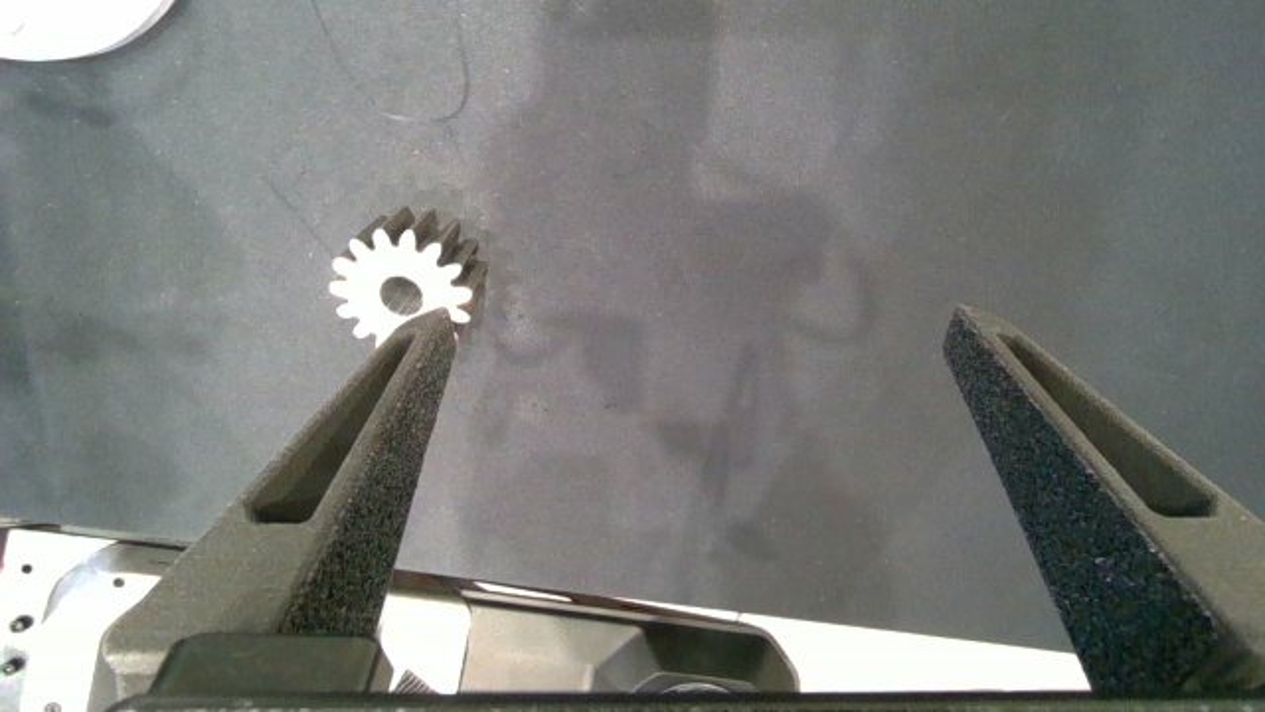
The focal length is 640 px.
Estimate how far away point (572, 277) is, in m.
0.264
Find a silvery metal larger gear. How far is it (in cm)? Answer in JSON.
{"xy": [410, 269], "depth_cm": 22.8}
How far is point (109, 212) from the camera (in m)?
0.246
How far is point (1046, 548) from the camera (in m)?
0.095
